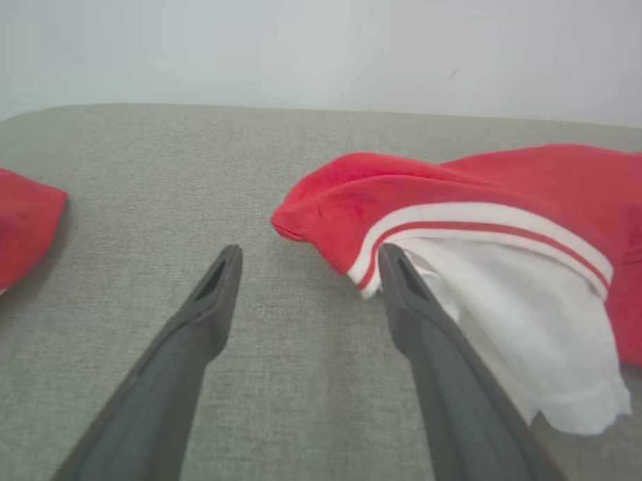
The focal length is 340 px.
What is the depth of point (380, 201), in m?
0.164
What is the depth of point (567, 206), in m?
0.166
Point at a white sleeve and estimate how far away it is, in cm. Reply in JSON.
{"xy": [526, 309], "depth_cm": 14.6}
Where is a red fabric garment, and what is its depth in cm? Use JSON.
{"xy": [641, 215], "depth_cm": 16.8}
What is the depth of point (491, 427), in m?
0.057
